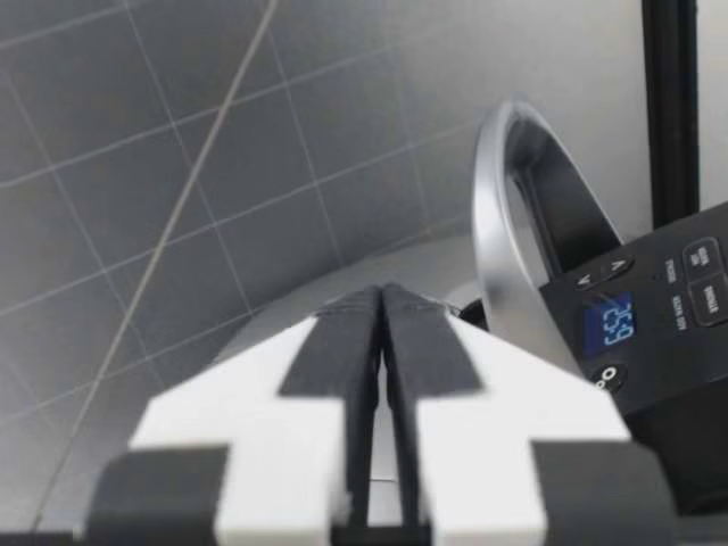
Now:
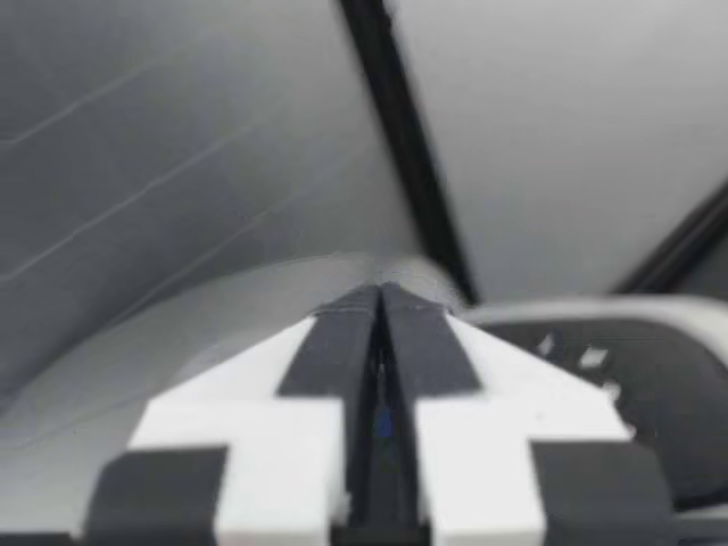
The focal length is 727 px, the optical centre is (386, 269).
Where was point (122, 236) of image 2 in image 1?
[398, 172]
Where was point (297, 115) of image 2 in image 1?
[576, 97]
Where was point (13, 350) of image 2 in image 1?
[283, 253]
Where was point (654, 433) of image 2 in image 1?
out of view
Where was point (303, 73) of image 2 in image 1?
[592, 57]
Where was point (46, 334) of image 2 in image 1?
[312, 247]
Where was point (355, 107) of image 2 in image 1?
[630, 103]
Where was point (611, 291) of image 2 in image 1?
out of view
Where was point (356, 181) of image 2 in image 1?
[613, 178]
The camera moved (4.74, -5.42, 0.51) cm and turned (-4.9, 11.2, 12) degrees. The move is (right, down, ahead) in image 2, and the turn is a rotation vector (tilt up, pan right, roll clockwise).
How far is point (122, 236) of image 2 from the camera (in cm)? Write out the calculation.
Same point in image 1: (398, 172)
Lens distortion: small
Without the rotation = (398, 172) rotated by (4.9, -11.2, -12) degrees = (226, 120)
Shift in y = 120 - 236 = -116 px
Pixels from centre = 120 - 269 = -149 px
Depth = (focal length × move down - pixels from centre × move ahead) / shift = (727 × (-5.42) - (-149) × 0.51) / (-116) = (-3940.34 - (-75.99)) / (-116) = -3864.35 / (-116) = 33.3 cm
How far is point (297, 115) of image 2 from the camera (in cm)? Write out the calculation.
Same point in image 1: (576, 97)
Lens distortion: small
Without the rotation = (576, 97) rotated by (4.9, -11.2, -12) degrees = (388, 14)
Shift in y = 14 - 115 = -101 px
Pixels from centre = 14 - 269 = -255 px
Depth = (focal length × move down - pixels from centre × move ahead) / shift = (727 × (-5.42) - (-255) × 0.51) / (-101) = (-3940.34 - (-130.05)) / (-101) = -3810.29 / (-101) = 37.7 cm
